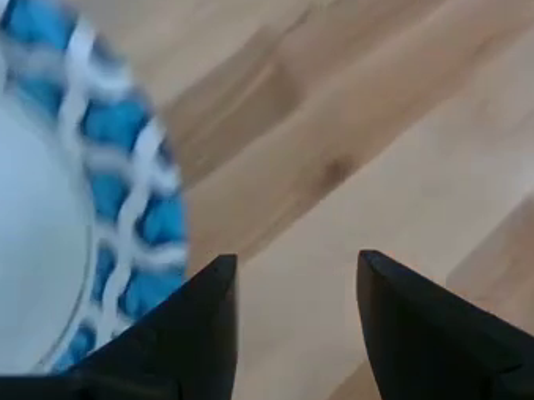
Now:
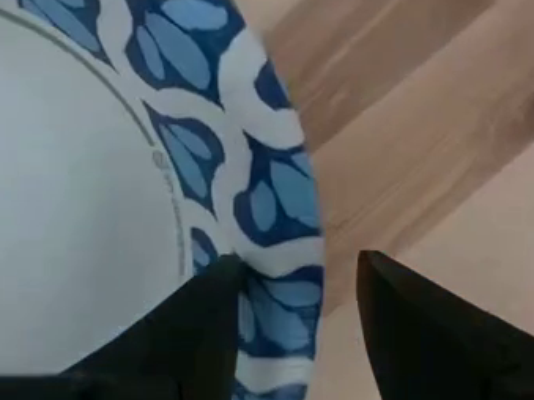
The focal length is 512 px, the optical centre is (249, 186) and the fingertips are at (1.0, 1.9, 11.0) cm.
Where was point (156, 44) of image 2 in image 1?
[97, 122]
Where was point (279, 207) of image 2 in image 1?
[163, 225]
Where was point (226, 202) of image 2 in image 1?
[127, 224]
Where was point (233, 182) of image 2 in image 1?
[135, 207]
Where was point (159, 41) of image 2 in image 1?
[99, 116]
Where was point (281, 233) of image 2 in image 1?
[162, 245]
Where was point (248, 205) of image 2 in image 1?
[142, 225]
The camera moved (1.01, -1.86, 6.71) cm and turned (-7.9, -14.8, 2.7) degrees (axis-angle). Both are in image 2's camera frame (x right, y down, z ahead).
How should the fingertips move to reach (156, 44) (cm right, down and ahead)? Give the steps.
Match in image 1: (97, 122)
Lens distortion: small
With the camera's turn undone = (97, 122) rotated by (7.9, 14.8, -2.7) degrees = (227, 57)
Disparity in x = 227 − 156 = 71 px
Pixels from centre = 227 − 249 = -22 px
Depth = (focal length × move right − pixels from centre × move ahead) ÷ disparity = (512 × 1.01 − (-22) × 6.71) ÷ 71 = (517.12 − (-147.62)) ÷ 71 = 664.74 ÷ 71 = 9.4 cm
Right of the camera = (x − centre x) × depth ÷ focal length = (156 − 249) × 9.4 ÷ 512 = -1.7 cm
Down from the camera = (y − centre y) × depth ÷ focal length = (44 − 186) × 9.4 ÷ 512 = -2.6 cm
Offset = (right, down, depth) − fingertips = (-1.7, -2.6, 9.4) − (1.0, 1.9, 11.0) = (-2.7, -4.5, -1.6) cm
Between the fingers? no
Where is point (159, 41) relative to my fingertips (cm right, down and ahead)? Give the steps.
Match in image 1: (99, 116)
Lens distortion: small
With the camera's turn undone = (99, 116) rotated by (7.9, 14.8, -2.7) degrees = (229, 50)
Disparity in x = 229 − 159 = 70 px
Pixels from centre = 229 − 249 = -20 px
Depth = (focal length × move right − pixels from centre × move ahead) ÷ disparity = (512 × 1.01 − (-20) × 6.71) ÷ 70 = (517.12 − (-134.2)) ÷ 70 = 651.32 ÷ 70 = 9.3 cm
Right of the camera = (x − centre x) × depth ÷ focal length = (159 − 249) × 9.3 ÷ 512 = -1.6 cm
Down from the camera = (y − centre y) × depth ÷ focal length = (41 − 186) × 9.3 ÷ 512 = -2.6 cm
Offset = (right, down, depth) − fingertips = (-1.6, -2.6, 9.3) − (1.0, 1.9, 11.0) = (-2.6, -4.5, -1.7) cm
Between the fingers? no
